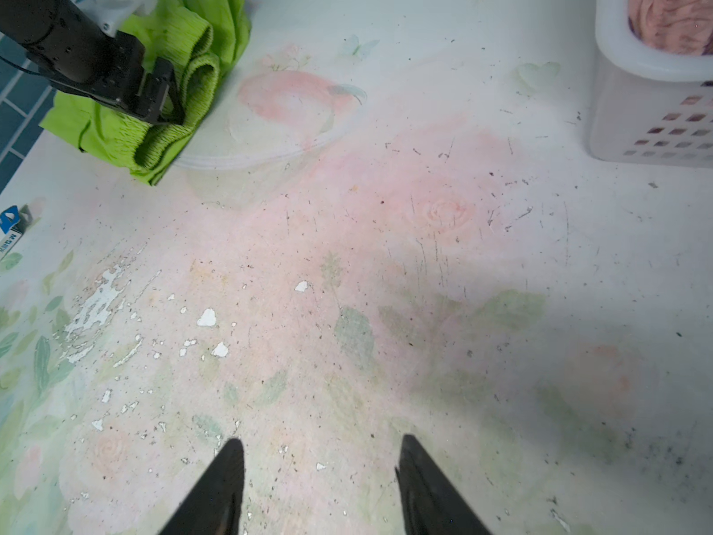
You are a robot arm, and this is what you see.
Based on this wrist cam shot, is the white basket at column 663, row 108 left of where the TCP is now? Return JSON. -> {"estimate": false}
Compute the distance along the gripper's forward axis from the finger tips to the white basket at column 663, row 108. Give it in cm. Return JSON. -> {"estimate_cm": 14.4}
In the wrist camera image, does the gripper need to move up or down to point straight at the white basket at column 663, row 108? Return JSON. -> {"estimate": "up"}
